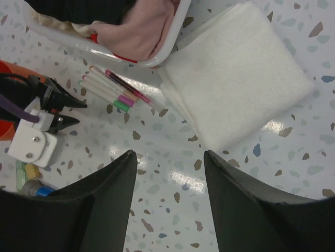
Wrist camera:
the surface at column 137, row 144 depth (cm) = 40
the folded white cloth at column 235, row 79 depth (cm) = 32
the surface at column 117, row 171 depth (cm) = 10
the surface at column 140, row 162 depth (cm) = 39
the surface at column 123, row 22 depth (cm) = 25
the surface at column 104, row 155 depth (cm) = 41
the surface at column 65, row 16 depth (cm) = 32
